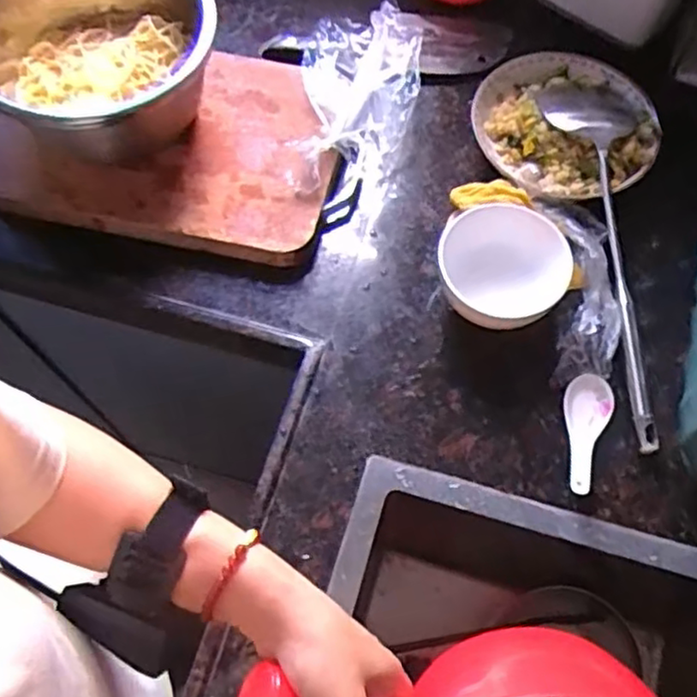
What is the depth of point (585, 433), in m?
0.530
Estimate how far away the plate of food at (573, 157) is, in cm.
66.9
